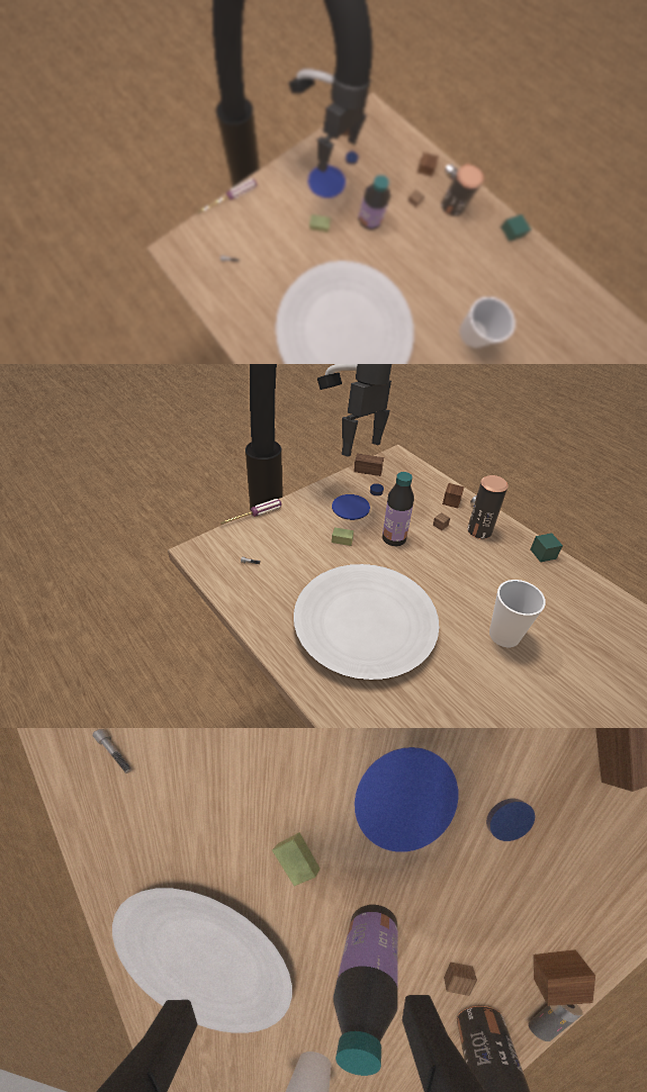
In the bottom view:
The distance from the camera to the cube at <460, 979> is 31 centimeters.
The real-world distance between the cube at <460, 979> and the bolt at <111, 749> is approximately 41 centimeters.
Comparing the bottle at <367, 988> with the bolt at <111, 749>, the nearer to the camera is the bottle.
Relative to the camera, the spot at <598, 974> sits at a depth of 30 centimeters.
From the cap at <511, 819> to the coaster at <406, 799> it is 8 centimeters.
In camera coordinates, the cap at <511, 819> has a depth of 23 centimeters.
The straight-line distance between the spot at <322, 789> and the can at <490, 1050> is 31 centimeters.
